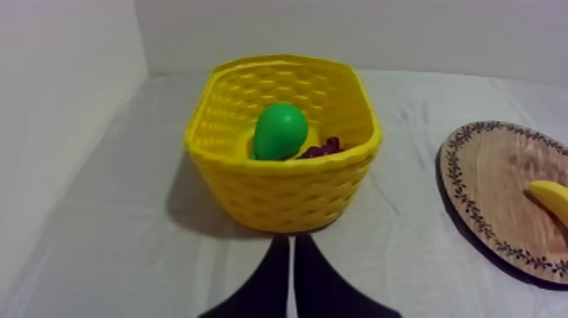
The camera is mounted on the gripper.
Could you estimate how far the surface at x=308, y=192 is from the camera? (Unit: cm) Number only. Answer: 28.9
Which of the surface at x=109, y=158 and the surface at x=363, y=104 is at the greater distance from the camera? Answer: surface at x=109, y=158
Checking: how far is the surface at x=548, y=132 from my camera right now? (Unit: cm) Number only. Answer: 45.0
